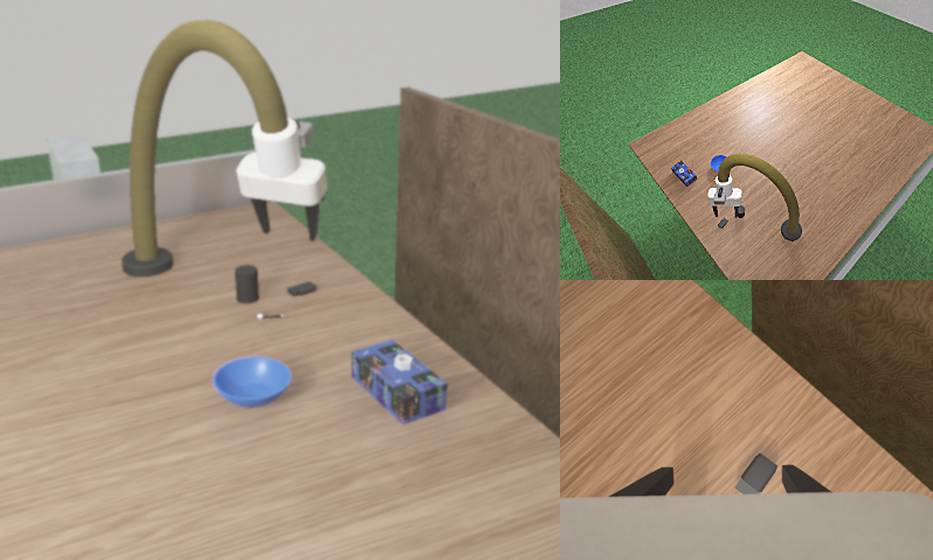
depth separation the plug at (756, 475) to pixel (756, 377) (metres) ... 0.03
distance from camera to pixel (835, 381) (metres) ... 0.80
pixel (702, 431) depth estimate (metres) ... 0.25
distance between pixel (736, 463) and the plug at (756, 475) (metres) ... 0.03
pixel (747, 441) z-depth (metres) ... 0.25
